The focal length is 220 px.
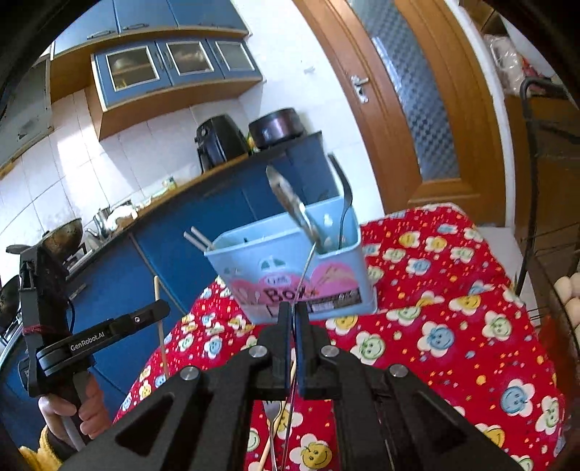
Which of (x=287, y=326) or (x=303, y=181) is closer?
(x=287, y=326)

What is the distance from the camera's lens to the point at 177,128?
3.555 feet

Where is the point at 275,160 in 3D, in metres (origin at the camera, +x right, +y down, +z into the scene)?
(-0.074, -0.445, 1.018)

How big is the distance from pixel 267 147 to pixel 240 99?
661 millimetres

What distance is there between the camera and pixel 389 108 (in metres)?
0.967

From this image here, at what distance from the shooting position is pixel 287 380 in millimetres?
68

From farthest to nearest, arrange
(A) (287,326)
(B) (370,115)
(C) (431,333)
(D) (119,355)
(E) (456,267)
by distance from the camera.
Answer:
(B) (370,115) → (D) (119,355) → (E) (456,267) → (C) (431,333) → (A) (287,326)

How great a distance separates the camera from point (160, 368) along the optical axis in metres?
0.298

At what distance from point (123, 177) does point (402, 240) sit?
48.87 inches

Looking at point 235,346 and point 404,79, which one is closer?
point 235,346

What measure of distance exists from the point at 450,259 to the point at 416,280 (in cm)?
6.7

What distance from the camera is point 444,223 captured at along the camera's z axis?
331mm

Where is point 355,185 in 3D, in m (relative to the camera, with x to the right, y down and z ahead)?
(0.439, -0.447, 1.415)

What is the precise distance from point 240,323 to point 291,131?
3.762 feet

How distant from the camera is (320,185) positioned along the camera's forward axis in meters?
1.326

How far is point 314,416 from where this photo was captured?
0.168 metres

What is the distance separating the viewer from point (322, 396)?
66 millimetres

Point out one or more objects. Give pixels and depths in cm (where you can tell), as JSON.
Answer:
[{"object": "box", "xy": [261, 249], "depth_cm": 23.7}, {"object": "metal fork", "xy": [302, 275]}, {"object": "spoon", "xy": [290, 202], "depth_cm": 26.4}]
